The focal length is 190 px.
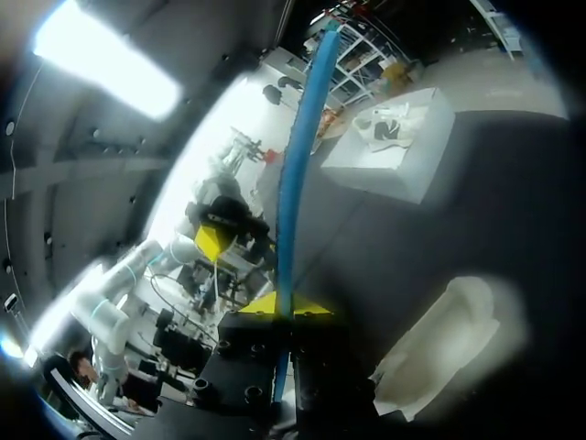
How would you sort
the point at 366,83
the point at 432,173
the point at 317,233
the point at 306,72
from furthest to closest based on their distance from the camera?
the point at 306,72 > the point at 366,83 > the point at 317,233 > the point at 432,173

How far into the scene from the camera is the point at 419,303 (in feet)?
0.733

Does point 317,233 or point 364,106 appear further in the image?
point 364,106

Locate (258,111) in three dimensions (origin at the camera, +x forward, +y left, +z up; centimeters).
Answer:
(409.2, 68.1, 266.7)

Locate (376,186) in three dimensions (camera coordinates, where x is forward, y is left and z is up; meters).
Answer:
(0.425, -0.216, 0.086)

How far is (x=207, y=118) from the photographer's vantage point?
3.668 metres

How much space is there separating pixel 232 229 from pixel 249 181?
416.4cm

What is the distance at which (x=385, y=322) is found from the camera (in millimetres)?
257

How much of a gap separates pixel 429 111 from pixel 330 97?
507.5 centimetres

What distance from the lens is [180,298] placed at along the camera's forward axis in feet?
13.421

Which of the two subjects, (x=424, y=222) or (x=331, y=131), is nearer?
(x=424, y=222)

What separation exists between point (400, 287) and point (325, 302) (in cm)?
18.9

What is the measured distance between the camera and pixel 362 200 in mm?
511

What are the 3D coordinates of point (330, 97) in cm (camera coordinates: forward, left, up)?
(423.8, -115.9, 327.1)

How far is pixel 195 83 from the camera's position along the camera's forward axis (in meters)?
3.021

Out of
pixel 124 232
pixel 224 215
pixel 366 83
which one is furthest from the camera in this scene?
pixel 124 232

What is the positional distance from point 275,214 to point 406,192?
3.081 ft

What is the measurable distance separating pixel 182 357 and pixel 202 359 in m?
0.309

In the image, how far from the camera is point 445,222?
250 mm

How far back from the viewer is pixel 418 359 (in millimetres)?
123

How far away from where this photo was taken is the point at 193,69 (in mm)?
2611

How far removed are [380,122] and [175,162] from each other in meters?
4.444
